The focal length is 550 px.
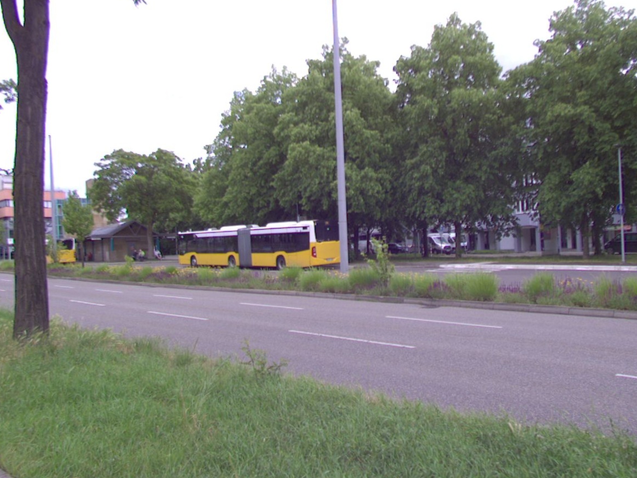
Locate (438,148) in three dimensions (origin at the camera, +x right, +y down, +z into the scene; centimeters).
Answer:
(759, -555, 3433)

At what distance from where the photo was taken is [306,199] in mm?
36491

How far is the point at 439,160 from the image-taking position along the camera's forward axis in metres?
34.5

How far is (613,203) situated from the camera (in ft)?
101

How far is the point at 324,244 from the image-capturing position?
3355 centimetres

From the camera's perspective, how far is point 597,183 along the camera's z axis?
28.2 meters

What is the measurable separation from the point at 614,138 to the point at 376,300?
62.4 feet

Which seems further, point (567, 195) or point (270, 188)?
point (270, 188)

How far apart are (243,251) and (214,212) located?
33.9 ft

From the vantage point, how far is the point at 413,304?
1602cm

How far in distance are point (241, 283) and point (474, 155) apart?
62.7 feet

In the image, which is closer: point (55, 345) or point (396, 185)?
point (55, 345)

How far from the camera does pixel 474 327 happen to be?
37.3ft

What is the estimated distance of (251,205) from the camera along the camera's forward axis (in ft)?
145

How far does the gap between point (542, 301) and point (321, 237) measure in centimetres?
2076

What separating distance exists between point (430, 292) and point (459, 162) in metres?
20.7

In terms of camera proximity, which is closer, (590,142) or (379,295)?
(379,295)

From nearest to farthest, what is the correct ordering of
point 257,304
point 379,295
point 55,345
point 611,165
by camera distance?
point 55,345
point 379,295
point 257,304
point 611,165

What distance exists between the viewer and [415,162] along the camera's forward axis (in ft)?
119

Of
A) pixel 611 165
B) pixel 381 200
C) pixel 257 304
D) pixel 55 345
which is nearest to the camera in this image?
pixel 55 345

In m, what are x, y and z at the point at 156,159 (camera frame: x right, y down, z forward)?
(-17.56, -8.37, 61.09)

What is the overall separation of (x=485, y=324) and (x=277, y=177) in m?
31.6

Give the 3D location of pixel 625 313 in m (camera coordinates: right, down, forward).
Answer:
(6.91, 1.63, 11.94)
